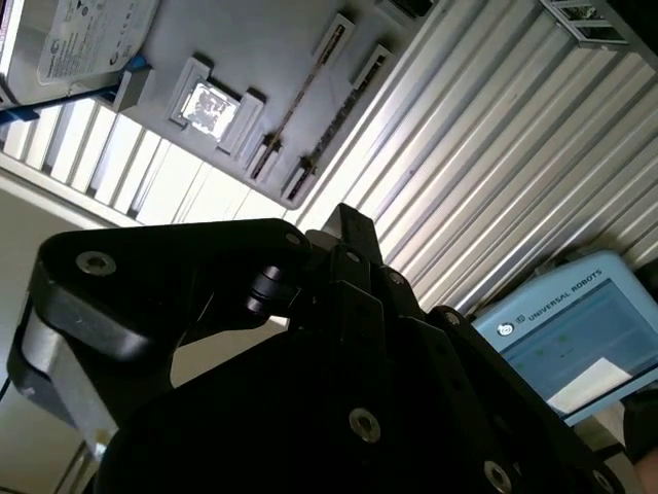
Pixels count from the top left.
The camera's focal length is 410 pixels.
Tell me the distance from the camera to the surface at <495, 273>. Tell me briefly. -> 42.3 cm from the camera.
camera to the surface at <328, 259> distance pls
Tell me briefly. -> Depth: 11.8 cm.
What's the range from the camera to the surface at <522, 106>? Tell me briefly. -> Looks like 34.1 cm.
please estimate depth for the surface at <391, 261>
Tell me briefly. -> The surface at <391, 261> sits about 41.6 cm away.
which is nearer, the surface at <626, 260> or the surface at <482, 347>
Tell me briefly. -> Pretty sure it's the surface at <482, 347>.
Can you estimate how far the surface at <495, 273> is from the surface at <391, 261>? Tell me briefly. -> roughly 11.1 cm
